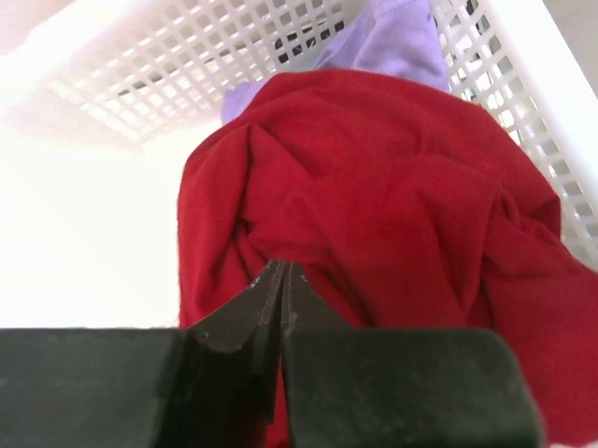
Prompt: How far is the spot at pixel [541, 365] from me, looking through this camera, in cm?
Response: Approx. 14.5 cm

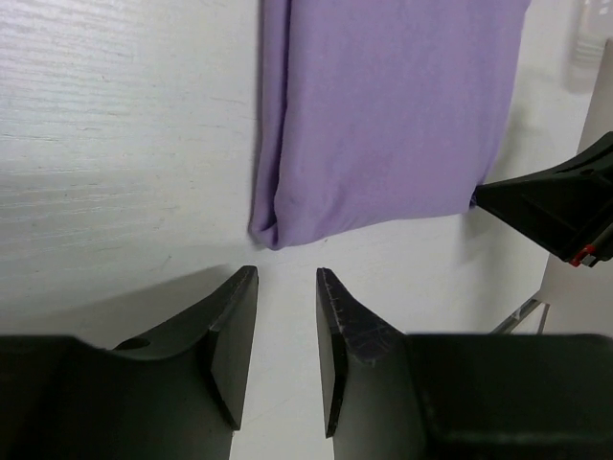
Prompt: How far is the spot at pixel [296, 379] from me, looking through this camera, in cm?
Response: Approx. 21.3 cm

